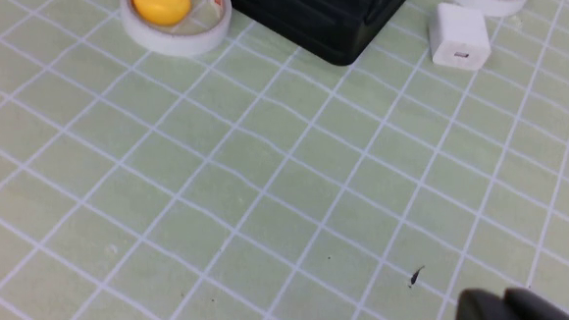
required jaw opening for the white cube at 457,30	5.1 cm
